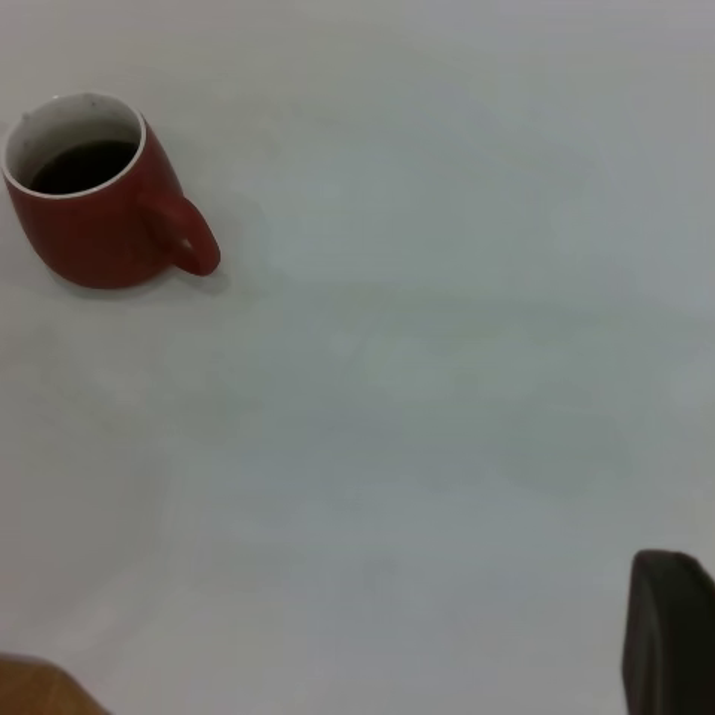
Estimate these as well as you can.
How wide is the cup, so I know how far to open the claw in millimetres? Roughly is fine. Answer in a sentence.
That'd be about 96 mm.

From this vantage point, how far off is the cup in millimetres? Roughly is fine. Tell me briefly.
About 515 mm.

